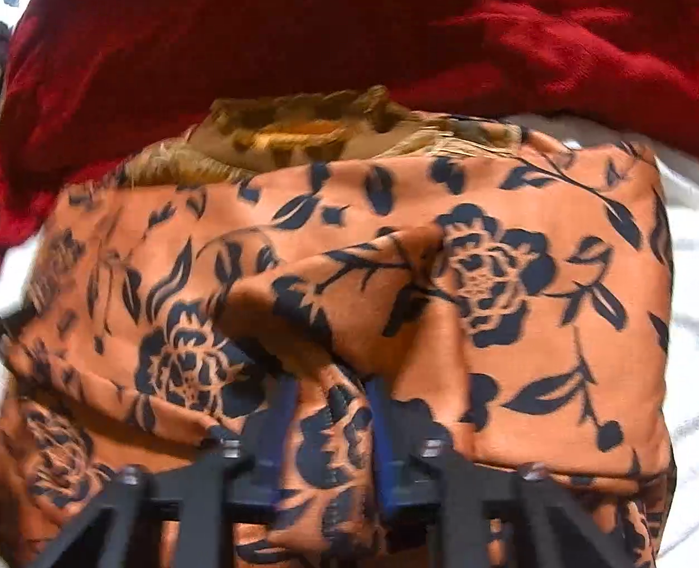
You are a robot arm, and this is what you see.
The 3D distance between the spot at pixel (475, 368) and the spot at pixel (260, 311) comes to 0.086 metres.
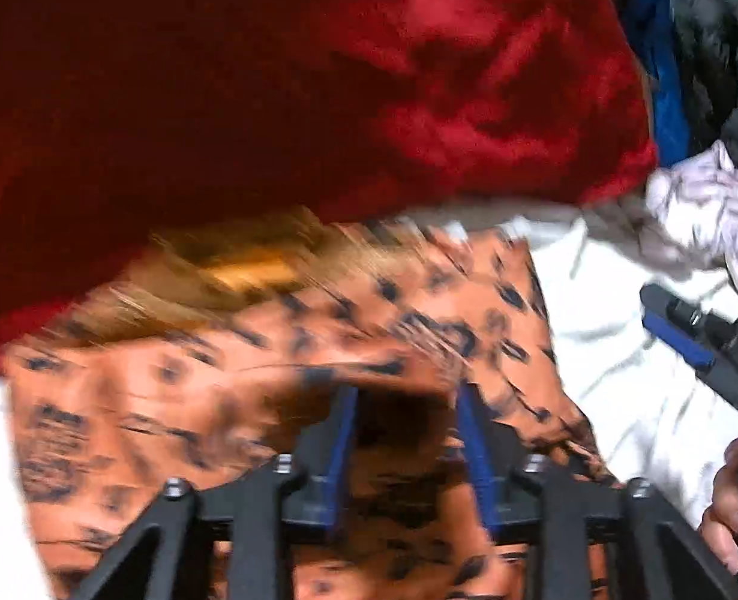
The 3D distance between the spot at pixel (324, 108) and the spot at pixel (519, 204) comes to 0.206 metres.
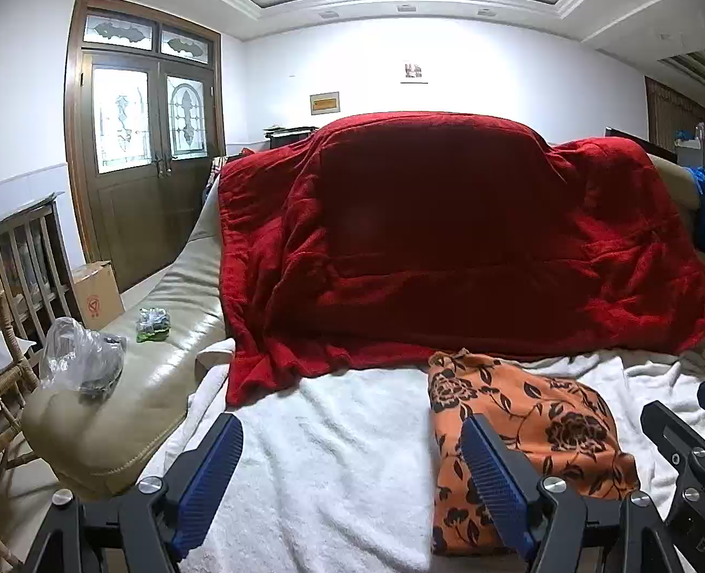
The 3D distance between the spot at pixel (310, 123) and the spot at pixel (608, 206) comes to 4.067 metres.
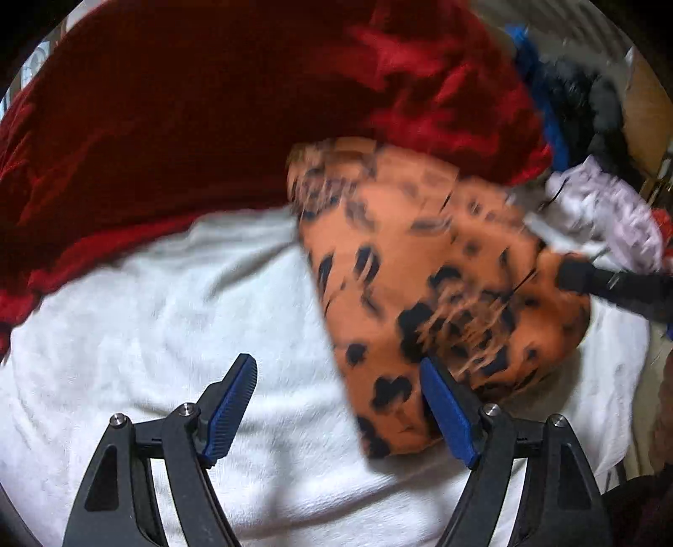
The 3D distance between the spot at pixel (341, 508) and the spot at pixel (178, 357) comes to 0.157 metres.
